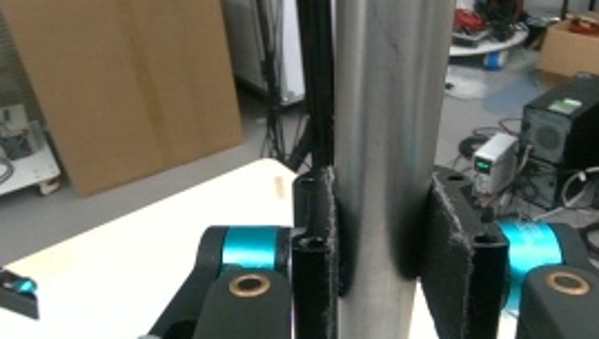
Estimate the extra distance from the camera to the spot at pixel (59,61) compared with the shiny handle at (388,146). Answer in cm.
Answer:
approx. 165.0 centimeters
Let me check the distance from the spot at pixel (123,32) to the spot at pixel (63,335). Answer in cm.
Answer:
approx. 147.8 centimeters
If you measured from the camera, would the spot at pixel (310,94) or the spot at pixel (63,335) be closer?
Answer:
the spot at pixel (63,335)
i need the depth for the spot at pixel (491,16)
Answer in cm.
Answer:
approx. 292.1 centimeters
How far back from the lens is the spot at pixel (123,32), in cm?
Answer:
approx. 179.1 centimeters
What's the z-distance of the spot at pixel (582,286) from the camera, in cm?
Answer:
approx. 6.5 centimeters
